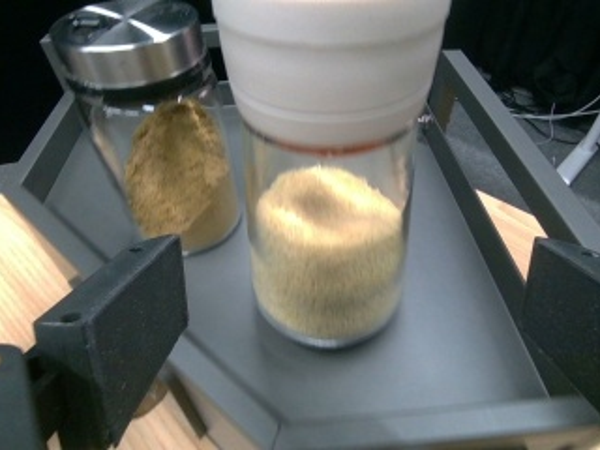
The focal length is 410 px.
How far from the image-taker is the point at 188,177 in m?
0.210

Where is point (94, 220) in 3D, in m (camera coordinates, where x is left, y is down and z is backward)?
(0.124, -0.003, -0.252)

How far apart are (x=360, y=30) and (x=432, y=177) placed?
21.4 centimetres

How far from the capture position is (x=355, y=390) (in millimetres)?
181

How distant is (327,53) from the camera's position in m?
0.101

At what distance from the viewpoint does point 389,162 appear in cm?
13.2

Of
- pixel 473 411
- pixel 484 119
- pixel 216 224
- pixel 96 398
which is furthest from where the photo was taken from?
pixel 484 119

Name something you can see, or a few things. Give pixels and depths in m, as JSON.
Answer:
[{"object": "steel lid", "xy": [130, 45], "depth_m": 0.165}, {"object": "white-lidded jar", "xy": [330, 177], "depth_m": 0.130}]

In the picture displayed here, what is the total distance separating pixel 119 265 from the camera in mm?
79

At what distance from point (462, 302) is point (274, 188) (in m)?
0.131

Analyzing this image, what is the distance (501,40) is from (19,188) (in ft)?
6.879

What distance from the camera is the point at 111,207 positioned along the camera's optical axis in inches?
10.32

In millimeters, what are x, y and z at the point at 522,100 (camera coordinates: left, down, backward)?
(-1047, -588, -1865)

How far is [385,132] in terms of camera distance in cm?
12.1

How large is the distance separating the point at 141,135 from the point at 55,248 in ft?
0.233

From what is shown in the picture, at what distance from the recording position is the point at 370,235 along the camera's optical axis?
0.484 ft

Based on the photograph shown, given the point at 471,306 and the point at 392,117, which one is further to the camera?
the point at 471,306

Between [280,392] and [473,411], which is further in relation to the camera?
[280,392]
